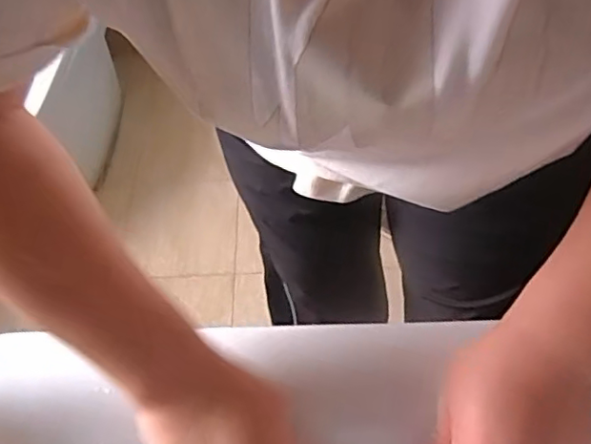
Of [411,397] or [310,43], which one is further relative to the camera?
[411,397]

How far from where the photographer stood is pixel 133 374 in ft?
1.18

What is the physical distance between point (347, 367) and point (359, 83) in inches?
10.56

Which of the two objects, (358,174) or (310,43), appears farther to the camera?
(358,174)

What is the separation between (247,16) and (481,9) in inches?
3.67

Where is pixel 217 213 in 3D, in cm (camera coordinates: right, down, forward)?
(-21.5, -2.5, 158.0)

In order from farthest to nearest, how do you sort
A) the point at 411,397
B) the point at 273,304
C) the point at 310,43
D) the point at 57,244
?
the point at 273,304 > the point at 411,397 > the point at 57,244 > the point at 310,43

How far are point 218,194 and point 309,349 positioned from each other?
119.1cm

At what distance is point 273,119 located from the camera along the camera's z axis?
0.973ft

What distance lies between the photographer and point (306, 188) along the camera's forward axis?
1.676ft

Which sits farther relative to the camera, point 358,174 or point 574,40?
point 358,174

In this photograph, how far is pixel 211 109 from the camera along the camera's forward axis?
1.063ft

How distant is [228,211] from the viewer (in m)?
1.57

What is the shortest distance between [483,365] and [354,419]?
0.12 meters

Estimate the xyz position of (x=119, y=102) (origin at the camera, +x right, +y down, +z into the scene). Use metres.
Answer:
(-0.608, -0.411, 1.938)

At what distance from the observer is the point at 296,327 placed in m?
0.46

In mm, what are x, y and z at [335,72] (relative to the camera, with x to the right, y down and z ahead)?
(16, -64, 250)

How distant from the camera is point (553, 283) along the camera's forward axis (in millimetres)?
377

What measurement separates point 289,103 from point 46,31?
131 mm

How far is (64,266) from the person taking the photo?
34.0 cm

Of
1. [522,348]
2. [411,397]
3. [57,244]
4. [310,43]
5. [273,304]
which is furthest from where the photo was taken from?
[273,304]

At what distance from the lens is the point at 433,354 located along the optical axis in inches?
17.75

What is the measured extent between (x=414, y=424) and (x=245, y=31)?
1.038ft
